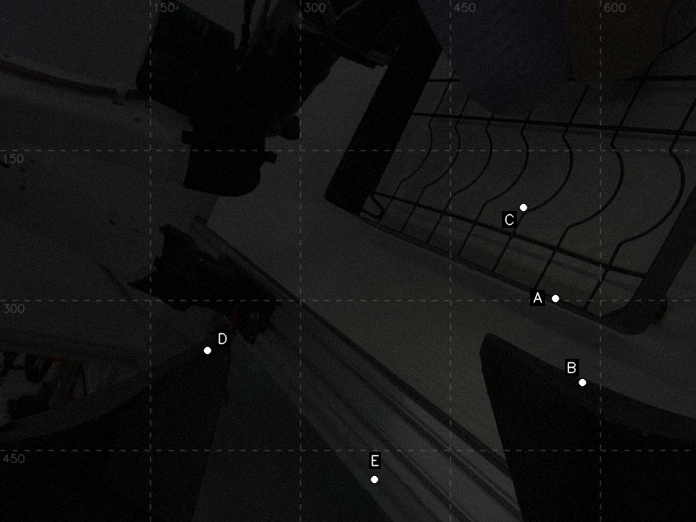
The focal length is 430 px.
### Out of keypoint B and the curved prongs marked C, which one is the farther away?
The curved prongs marked C

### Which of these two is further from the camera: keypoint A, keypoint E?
Keypoint E

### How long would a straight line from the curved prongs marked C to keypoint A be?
About 7.8 cm

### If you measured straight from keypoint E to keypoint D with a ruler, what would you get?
About 29.0 cm

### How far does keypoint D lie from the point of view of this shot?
About 12.4 cm

